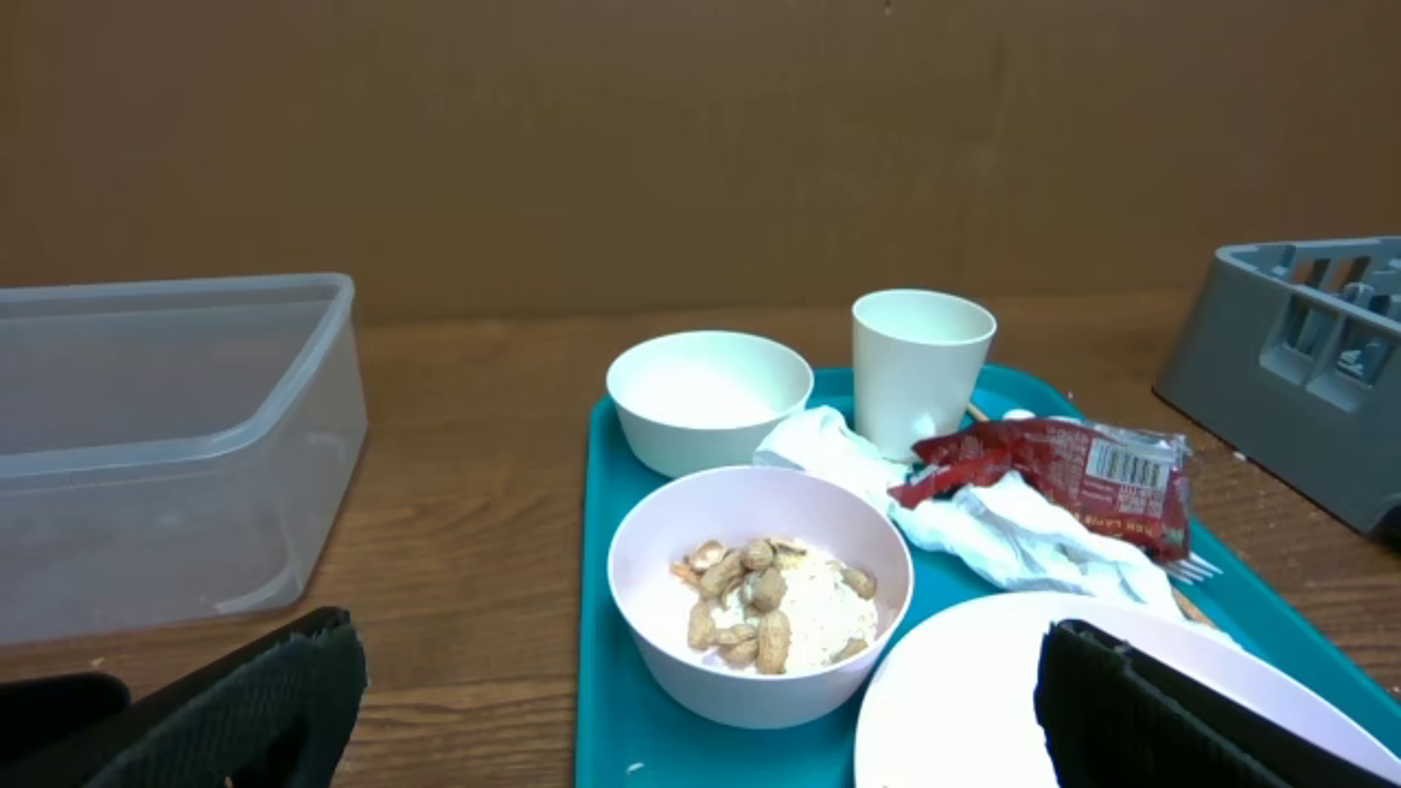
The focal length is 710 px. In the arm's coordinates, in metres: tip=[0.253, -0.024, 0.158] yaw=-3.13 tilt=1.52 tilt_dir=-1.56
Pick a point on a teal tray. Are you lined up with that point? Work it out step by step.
Teal tray: pixel (640, 729)
Spot straight below the gripper: below the image
Offset right in the image ≈ -0.019 m
Offset up in the image ≈ 0.105 m
Image right, in the arm's axes = (cos(yaw), sin(yaw)) = (cos(-3.13), sin(-3.13)) = (-1.000, -0.012)
Image up, in the arm's axes = (-sin(yaw), cos(yaw)) = (0.012, -1.000)
Move = offset right * image right + offset up * image up = -0.019 * (-1.000, -0.012) + 0.105 * (0.012, -1.000) = (0.020, -0.105) m
Goal = tip + move = (0.253, -0.024) + (0.020, -0.105) = (0.273, -0.129) m
Length of the move = sqrt(0.020^2 + (-0.105)^2) = 0.107 m
Lined up (within 0.02 m)? 0.107 >= 0.02, so no
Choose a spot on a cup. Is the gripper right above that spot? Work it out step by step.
Cup: pixel (931, 381)
Spot straight below the gripper: below the image
Offset right in the image ≈ 0.125 m
Offset up in the image ≈ 0.268 m
Image right, in the arm's axes = (cos(yaw), sin(yaw)) = (cos(-3.13), sin(-3.13)) = (-1.000, -0.012)
Image up, in the arm's axes = (-sin(yaw), cos(yaw)) = (0.012, -1.000)
Move = offset right * image right + offset up * image up = 0.125 * (-1.000, -0.012) + 0.268 * (0.012, -1.000) = (-0.122, -0.270) m
Goal = tip + move = (0.253, -0.024) + (-0.122, -0.270) = (0.131, -0.294) m
Length of the move = sqrt((-0.122)^2 + (-0.270)^2) = 0.296 m
Lined up (within 0.02 m)? 0.296 >= 0.02, so no
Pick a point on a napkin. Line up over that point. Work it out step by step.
Napkin: pixel (1019, 539)
Spot straight below the gripper: below the image
Offset right in the image ≈ 0.149 m
Offset up in the image ≈ 0.184 m
Image right, in the arm's axes = (cos(yaw), sin(yaw)) = (cos(-3.13), sin(-3.13)) = (-1.000, -0.012)
Image up, in the arm's axes = (-sin(yaw), cos(yaw)) = (0.012, -1.000)
Move = offset right * image right + offset up * image up = 0.149 * (-1.000, -0.012) + 0.184 * (0.012, -1.000) = (-0.147, -0.186) m
Goal = tip + move = (0.253, -0.024) + (-0.147, -0.186) = (0.106, -0.210) m
Length of the move = sqrt((-0.147)^2 + (-0.186)^2) = 0.237 m
Lined up already (within 0.02 m)? 0.237 >= 0.02, so no
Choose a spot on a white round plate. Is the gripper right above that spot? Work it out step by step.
White round plate: pixel (946, 729)
Spot straight below the gripper: below the image
Offset right in the image ≈ 0.096 m
Offset up in the image ≈ 0.102 m
Image right, in the arm's axes = (cos(yaw), sin(yaw)) = (cos(-3.13), sin(-3.13)) = (-1.000, -0.012)
Image up, in the arm's axes = (-sin(yaw), cos(yaw)) = (0.012, -1.000)
Move = offset right * image right + offset up * image up = 0.096 * (-1.000, -0.012) + 0.102 * (0.012, -1.000) = (-0.095, -0.103) m
Goal = tip + move = (0.253, -0.024) + (-0.095, -0.103) = (0.158, -0.127) m
Length of the move = sqrt((-0.095)^2 + (-0.103)^2) = 0.140 m
Lined up (within 0.02 m)? 0.140 >= 0.02, so no
